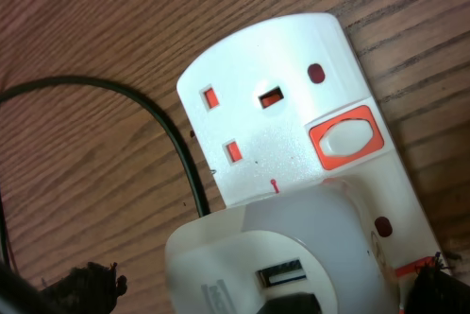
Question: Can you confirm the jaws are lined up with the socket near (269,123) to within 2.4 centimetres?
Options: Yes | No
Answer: No

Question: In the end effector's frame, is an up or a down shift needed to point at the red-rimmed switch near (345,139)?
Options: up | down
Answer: up

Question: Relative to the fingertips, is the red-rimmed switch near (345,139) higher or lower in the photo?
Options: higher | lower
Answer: higher

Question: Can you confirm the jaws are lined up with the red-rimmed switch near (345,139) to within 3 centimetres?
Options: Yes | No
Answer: No

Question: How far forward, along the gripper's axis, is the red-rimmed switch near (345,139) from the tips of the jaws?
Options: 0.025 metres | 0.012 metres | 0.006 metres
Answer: 0.025 metres

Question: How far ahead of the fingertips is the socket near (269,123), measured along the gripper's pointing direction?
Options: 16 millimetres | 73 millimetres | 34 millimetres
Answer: 34 millimetres

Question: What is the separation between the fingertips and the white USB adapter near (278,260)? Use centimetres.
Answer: 2.1 centimetres

